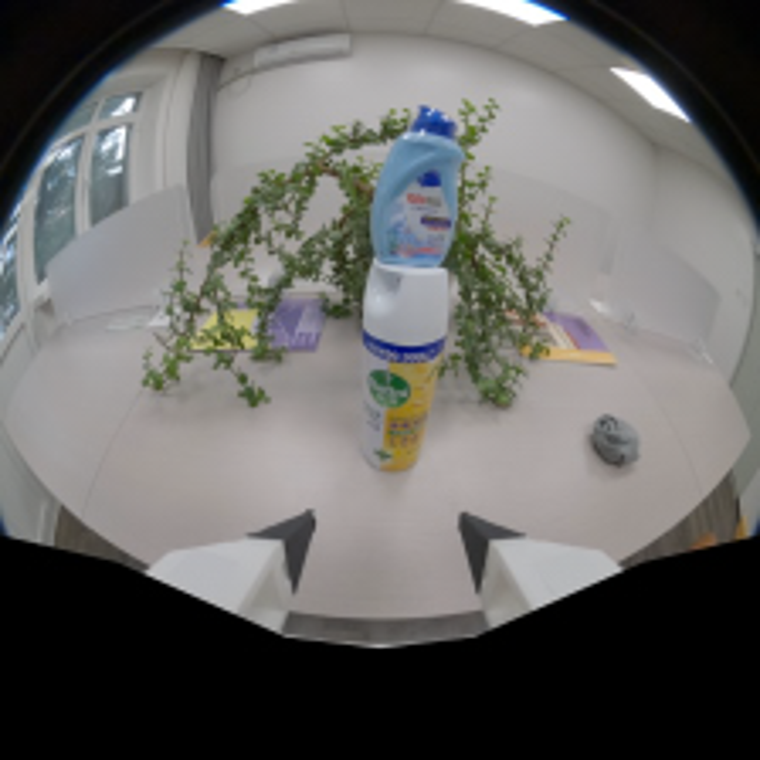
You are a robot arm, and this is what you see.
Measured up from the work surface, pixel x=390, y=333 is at one hundred seventy millimetres.
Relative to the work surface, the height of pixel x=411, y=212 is two hundred fifty millimetres.
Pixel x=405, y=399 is one hundred thirteen millimetres above the work surface.
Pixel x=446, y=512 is zero millimetres above the work surface.
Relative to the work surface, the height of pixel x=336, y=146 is three hundred sixteen millimetres.
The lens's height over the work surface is two hundred seventy-seven millimetres.
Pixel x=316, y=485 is zero millimetres above the work surface.
